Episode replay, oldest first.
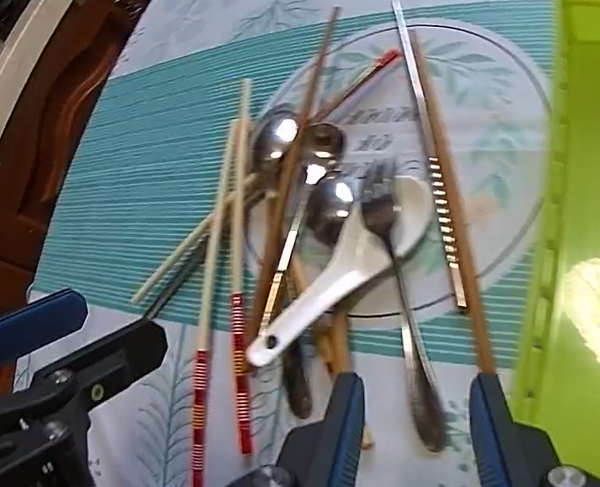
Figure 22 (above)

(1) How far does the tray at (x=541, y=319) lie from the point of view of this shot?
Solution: Around 171 mm.
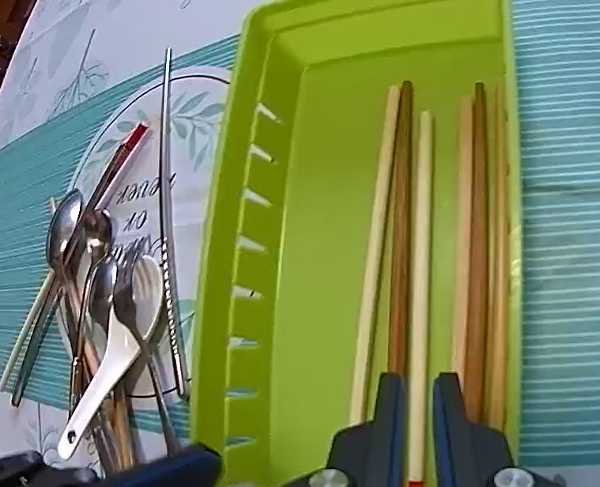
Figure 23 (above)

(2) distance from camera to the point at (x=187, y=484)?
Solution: Around 149 mm.
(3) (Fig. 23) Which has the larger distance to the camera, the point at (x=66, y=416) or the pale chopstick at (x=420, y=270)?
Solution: The point at (x=66, y=416).
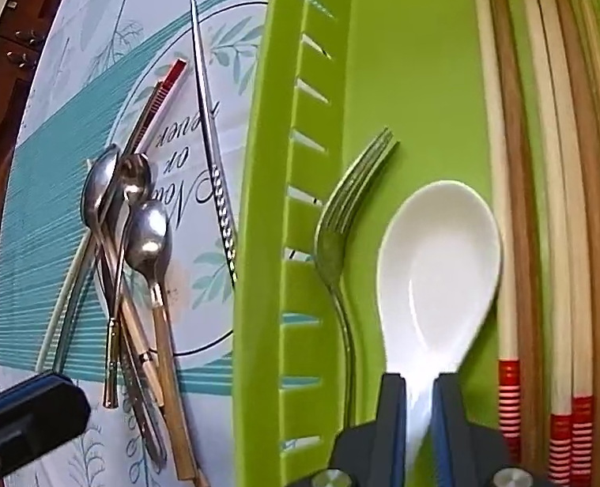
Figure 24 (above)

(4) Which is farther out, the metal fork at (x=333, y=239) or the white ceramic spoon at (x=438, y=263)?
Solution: The metal fork.
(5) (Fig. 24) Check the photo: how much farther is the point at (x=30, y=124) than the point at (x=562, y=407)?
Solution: Around 350 mm.
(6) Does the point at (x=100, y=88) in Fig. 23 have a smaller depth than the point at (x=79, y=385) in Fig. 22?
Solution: No.
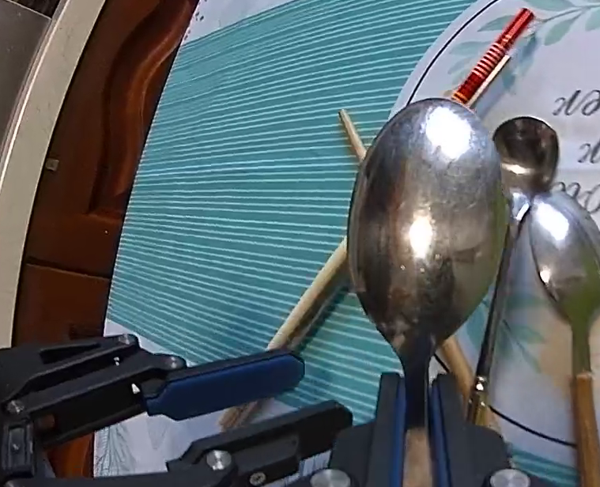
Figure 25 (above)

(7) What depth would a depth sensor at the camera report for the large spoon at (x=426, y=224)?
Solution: Around 108 mm.
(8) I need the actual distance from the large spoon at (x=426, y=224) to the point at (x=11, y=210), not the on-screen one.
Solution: Around 411 mm.
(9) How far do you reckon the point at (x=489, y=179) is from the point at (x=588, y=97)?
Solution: Around 79 mm.
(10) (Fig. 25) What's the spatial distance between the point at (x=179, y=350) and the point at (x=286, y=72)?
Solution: Around 175 mm.
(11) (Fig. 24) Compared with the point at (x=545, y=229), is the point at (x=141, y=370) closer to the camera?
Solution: No.
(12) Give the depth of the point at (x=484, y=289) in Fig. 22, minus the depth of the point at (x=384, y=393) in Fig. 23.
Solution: 108 mm.
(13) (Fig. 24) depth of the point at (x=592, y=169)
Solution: Around 120 mm.
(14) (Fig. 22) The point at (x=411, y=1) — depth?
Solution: Around 308 mm.
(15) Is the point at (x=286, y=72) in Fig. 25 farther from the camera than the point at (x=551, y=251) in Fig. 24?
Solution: Yes.
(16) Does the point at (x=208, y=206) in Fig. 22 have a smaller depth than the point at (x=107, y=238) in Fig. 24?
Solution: No.
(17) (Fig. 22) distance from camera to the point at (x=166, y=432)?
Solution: Around 287 mm.
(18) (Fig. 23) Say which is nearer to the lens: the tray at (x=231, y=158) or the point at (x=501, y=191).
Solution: The point at (x=501, y=191).
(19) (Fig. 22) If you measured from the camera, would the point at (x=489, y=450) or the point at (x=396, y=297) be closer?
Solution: The point at (x=489, y=450).
